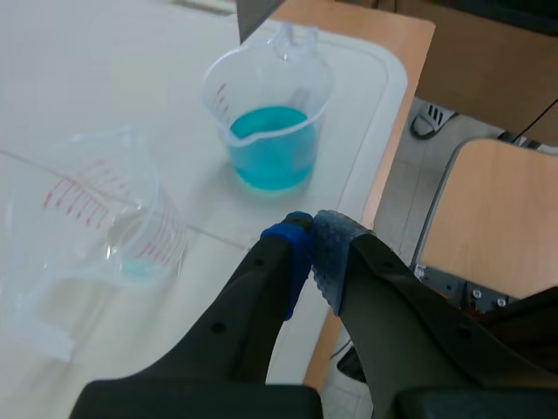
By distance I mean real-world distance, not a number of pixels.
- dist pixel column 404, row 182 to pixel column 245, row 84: 116.9 cm
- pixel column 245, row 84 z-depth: 28.4 cm
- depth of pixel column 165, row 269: 27.4 cm
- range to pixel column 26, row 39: 41.0 cm
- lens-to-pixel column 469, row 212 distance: 51.7 cm
